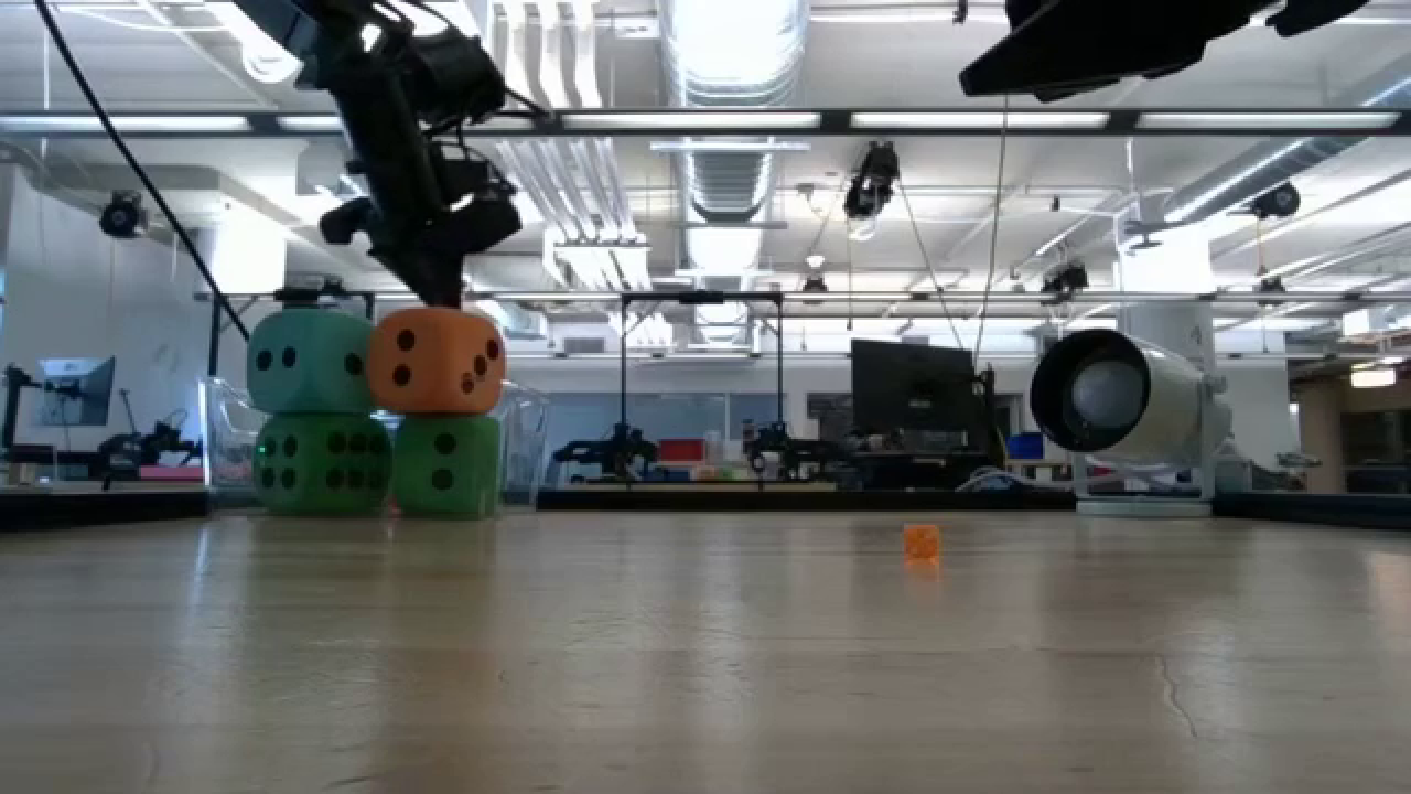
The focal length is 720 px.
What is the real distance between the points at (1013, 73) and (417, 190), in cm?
45.8
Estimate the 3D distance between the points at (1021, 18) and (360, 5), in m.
0.453
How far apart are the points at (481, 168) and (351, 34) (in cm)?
14.1
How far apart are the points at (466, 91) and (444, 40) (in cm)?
4.9
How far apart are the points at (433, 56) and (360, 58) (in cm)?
5.7
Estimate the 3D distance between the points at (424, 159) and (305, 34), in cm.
11.4
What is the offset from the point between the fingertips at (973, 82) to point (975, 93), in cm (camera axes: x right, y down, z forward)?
0.2, 0.4, 0.2
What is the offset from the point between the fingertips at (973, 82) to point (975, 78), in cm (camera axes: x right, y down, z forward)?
-0.1, 0.0, -0.5
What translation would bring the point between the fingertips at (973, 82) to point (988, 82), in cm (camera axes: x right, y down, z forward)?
0.5, 0.2, -0.5
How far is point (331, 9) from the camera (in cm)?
51.6
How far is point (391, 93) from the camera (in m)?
0.546
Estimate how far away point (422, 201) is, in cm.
58.7
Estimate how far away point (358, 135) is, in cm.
55.2
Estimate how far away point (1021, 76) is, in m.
0.304
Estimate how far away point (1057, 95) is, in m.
0.384
